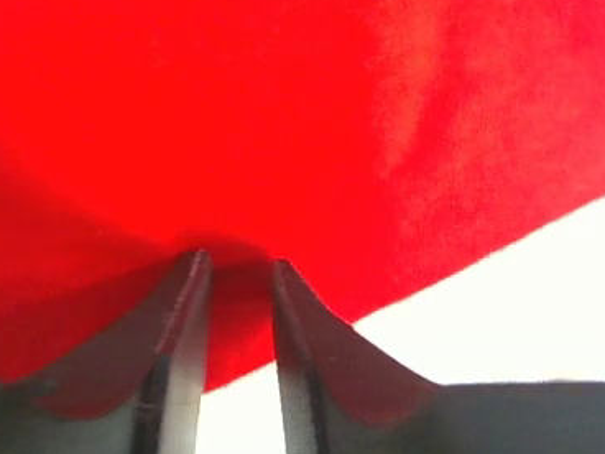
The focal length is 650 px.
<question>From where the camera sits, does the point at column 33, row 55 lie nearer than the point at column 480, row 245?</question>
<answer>Yep</answer>
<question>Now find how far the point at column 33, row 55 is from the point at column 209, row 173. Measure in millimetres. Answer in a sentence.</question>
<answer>The point at column 33, row 55 lies at a distance from the point at column 209, row 173 of about 44 mm.</answer>
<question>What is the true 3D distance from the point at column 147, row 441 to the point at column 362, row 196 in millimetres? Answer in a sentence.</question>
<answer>The distance from the point at column 147, row 441 to the point at column 362, row 196 is 106 mm.</answer>
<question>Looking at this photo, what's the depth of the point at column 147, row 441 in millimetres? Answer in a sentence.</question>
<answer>The point at column 147, row 441 lies at roughly 65 mm from the camera.</answer>
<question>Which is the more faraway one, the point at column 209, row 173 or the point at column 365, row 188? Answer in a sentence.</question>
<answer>Of the point at column 209, row 173 and the point at column 365, row 188, the one sitting further away is the point at column 365, row 188.</answer>
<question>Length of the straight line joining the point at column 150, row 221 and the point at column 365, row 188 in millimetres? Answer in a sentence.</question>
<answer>The estimated distance from the point at column 365, row 188 to the point at column 150, row 221 is 55 mm.</answer>
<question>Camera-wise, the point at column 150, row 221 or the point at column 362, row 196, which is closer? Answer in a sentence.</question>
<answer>When the point at column 150, row 221 and the point at column 362, row 196 are compared by distance to the camera, the closer is the point at column 150, row 221.</answer>
